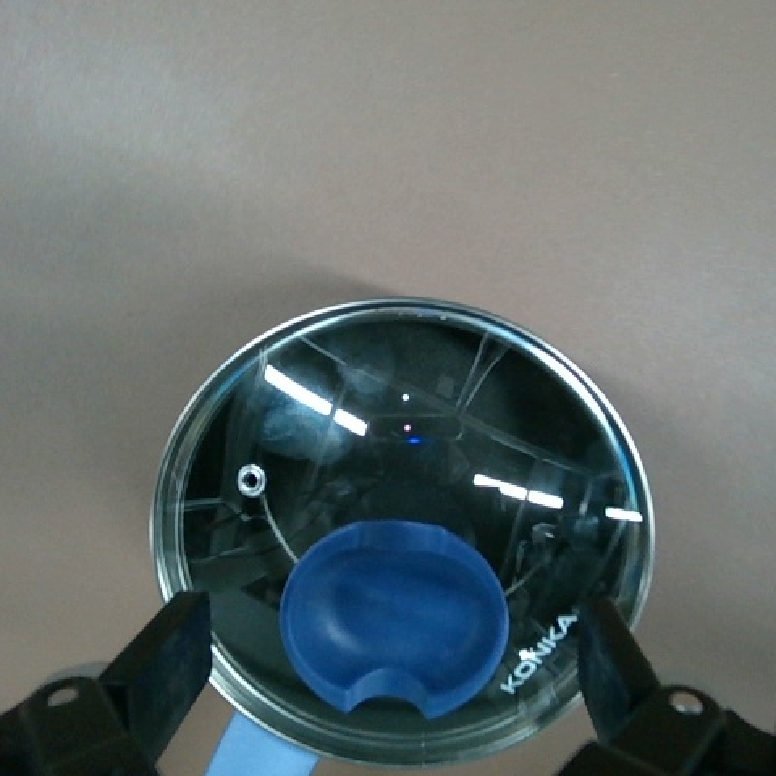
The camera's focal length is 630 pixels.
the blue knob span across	0.062m
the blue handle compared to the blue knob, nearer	the blue knob
